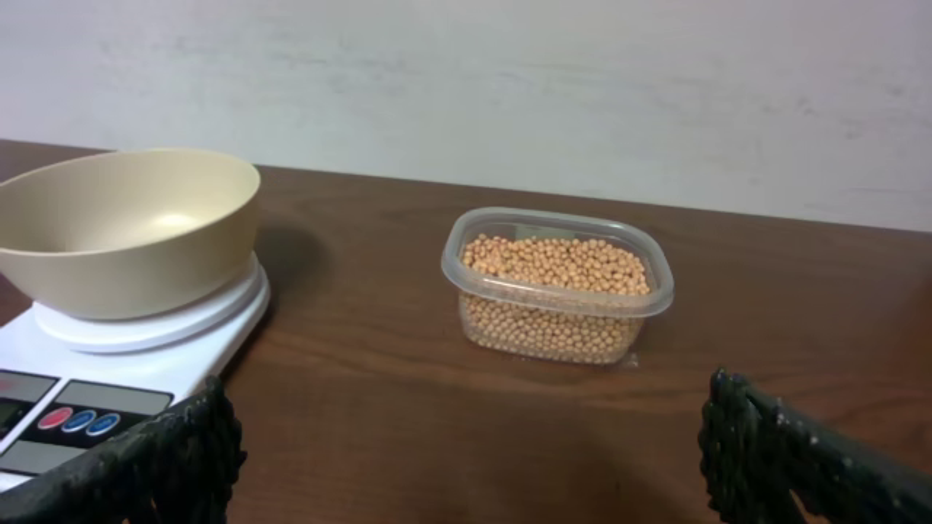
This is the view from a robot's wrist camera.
Horizontal centring check: should the bowl at x=127, y=224 move left or right, with the camera held still?
right
Would the gripper be described as being to the right of the small white scale at x=95, y=373? Yes or no?
yes
On the screen, to get to the bowl at x=127, y=224, which vertical direction does the small white scale at x=95, y=373 need to take?
up
